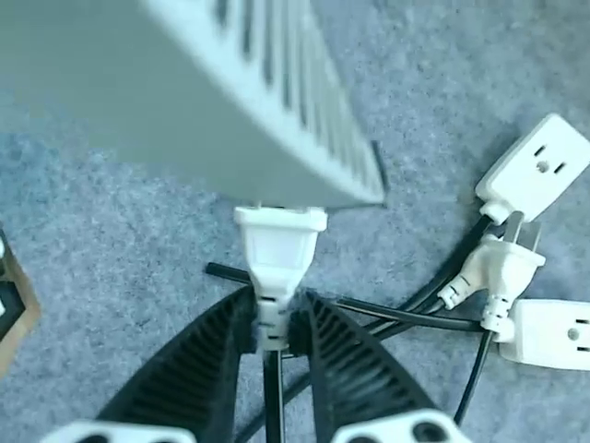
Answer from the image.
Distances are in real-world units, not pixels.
spatial distance point [93, 401] to point [300, 346]: 0.10 metres
viewer distance to point [320, 319]: 0.11 metres
measured depth of point [300, 346]: 0.12 metres
farther from viewpoint point [93, 401] vs point [476, 125]: point [476, 125]
point [517, 198] z-depth: 0.19 metres
